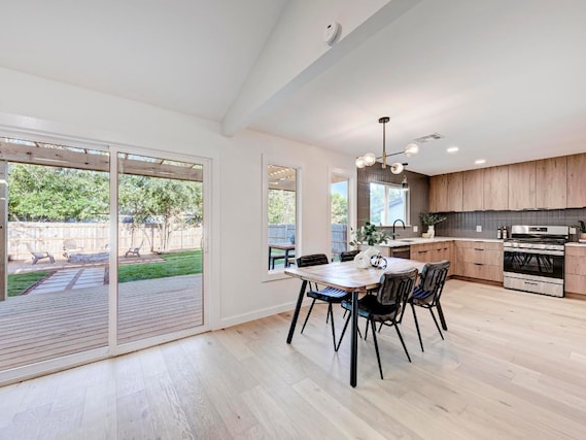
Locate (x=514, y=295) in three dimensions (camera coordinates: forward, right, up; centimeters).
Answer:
(456, 363, -124)

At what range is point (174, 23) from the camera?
1934 mm

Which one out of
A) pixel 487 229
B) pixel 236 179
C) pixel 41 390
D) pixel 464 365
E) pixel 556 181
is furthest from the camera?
pixel 487 229

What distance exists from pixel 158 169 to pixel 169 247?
858 mm

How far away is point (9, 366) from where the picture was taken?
215cm

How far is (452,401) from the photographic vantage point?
6.31ft

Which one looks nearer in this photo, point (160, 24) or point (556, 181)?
point (160, 24)

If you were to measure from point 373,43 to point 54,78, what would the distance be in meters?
2.51

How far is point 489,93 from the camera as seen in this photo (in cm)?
251

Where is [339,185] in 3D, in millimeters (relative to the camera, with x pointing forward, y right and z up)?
(4612, 780, 580)

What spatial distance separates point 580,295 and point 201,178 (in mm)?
5872

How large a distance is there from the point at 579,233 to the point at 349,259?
430 centimetres

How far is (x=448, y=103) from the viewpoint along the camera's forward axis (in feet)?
8.82

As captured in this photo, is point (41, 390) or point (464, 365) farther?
point (464, 365)

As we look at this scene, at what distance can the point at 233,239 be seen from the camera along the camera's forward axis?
10.6ft

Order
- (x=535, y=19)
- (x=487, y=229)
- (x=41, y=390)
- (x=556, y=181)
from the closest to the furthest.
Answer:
1. (x=535, y=19)
2. (x=41, y=390)
3. (x=556, y=181)
4. (x=487, y=229)

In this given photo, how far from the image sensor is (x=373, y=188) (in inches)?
205

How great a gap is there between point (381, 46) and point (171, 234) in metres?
2.60

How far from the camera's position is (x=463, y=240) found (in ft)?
18.4

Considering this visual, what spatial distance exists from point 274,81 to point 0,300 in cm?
313

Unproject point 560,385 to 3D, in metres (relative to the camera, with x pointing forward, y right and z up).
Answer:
(2.12, 2.04, -1.26)

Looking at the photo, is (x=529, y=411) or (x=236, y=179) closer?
(x=529, y=411)

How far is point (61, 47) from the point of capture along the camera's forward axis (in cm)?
193
